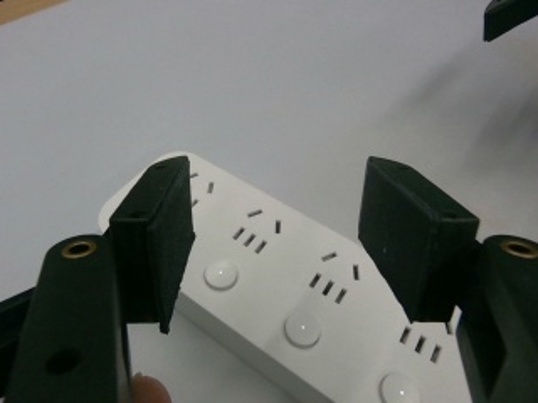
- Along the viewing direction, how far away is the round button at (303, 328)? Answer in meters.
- ~0.150 m
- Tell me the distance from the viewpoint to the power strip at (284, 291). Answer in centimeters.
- ~16.1 cm
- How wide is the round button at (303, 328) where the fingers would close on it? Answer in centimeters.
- ~1.5 cm
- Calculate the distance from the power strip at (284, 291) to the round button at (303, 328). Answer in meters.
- ~0.018 m
